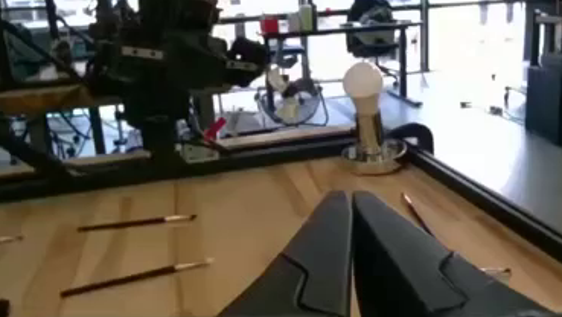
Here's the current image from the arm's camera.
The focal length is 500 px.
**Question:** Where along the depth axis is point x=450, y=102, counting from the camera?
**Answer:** 4.531 meters

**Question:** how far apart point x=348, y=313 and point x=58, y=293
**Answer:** 0.485 meters

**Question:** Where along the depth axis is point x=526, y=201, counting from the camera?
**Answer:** 2.463 meters

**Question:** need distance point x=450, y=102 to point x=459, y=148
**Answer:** 1.330 meters

